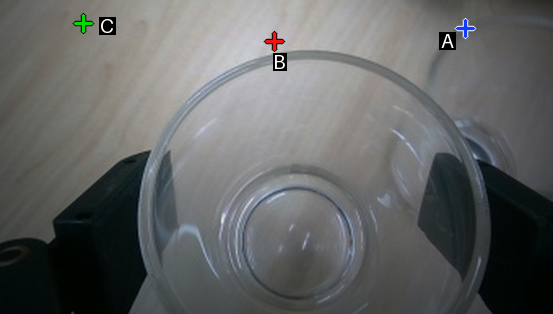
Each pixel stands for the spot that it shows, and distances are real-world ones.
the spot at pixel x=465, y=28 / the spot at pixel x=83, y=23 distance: 0.275 meters.
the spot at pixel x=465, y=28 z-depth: 0.237 meters.
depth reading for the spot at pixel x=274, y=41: 0.246 meters.
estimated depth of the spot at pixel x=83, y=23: 0.265 meters.
